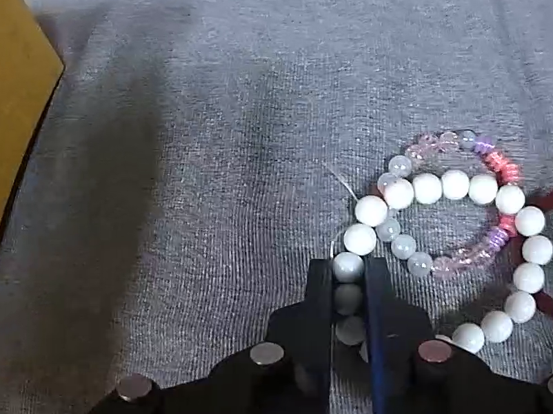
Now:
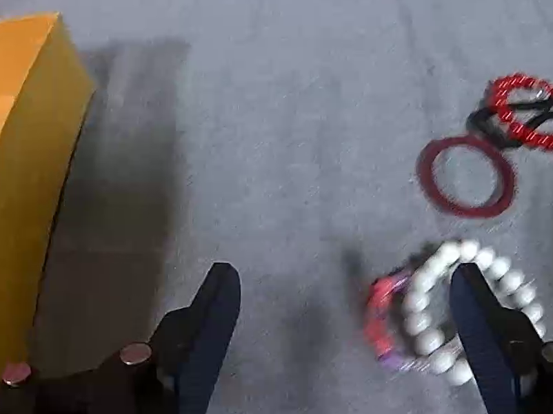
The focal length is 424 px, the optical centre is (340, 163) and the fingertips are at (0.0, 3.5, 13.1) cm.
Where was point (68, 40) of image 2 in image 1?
[19, 2]
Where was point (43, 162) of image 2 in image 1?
out of view
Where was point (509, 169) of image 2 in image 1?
out of view
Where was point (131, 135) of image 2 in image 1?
[100, 132]
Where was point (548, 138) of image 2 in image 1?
out of view
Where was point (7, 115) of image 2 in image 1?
out of view
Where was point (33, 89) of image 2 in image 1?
out of view
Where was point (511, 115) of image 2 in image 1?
out of view
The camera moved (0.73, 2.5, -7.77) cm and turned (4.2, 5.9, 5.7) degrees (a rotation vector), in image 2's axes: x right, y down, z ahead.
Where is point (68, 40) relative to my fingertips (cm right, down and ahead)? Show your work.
Same point in image 1: (19, 2)
Lens distortion: too large to triangulate
Depth by eye ≈ 19.1 cm
Right of the camera ≈ -14.9 cm
Down from the camera ≈ -6.8 cm
From the fingertips = (right, down, depth) - fingertips = (-14.9, -6.8, 19.1) - (0.0, 3.5, 13.1) = (-14.9, -10.3, 6.0) cm
Between the fingers? no
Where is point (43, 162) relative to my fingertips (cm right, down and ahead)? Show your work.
Same point in image 1: out of view, so can't triangulate
Depth by eye ≈ 17.3 cm
Right of the camera ≈ -14.7 cm
Down from the camera ≈ 0.0 cm
From the fingertips = (right, down, depth) - fingertips = (-14.7, 0.0, 17.3) - (0.0, 3.5, 13.1) = (-14.7, -3.5, 4.2) cm
Between the fingers? no
